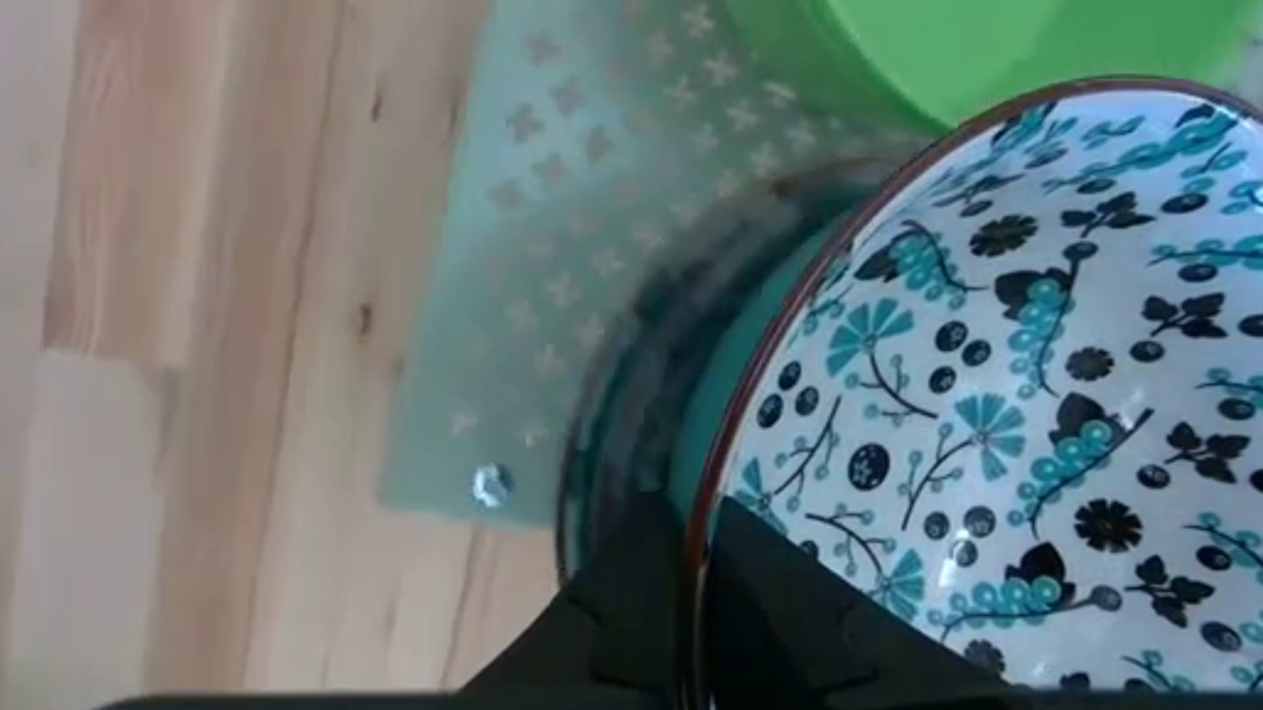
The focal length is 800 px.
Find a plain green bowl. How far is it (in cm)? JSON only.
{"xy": [912, 30], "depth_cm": 17.9}
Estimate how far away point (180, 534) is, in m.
0.290
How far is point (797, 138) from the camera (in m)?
0.191
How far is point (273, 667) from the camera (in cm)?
30.8
